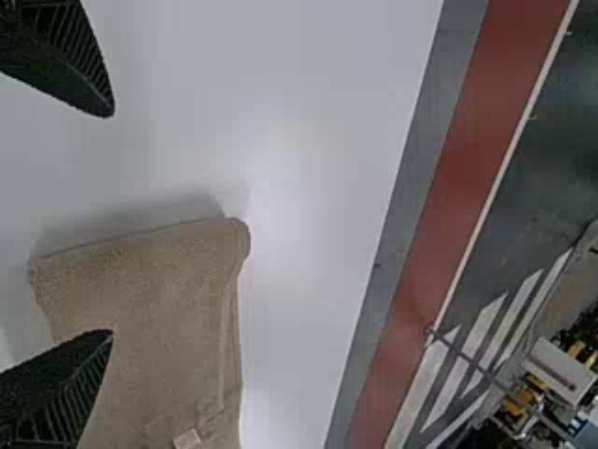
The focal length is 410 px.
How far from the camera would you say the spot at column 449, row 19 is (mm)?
Around 1723 mm.
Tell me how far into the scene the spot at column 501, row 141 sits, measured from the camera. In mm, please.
2623 mm from the camera.
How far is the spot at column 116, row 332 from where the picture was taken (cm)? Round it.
It's 32 cm away.
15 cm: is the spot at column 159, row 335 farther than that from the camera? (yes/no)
Yes.
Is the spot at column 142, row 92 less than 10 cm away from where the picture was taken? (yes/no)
No.
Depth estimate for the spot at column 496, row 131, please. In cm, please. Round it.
Estimated at 250 cm.
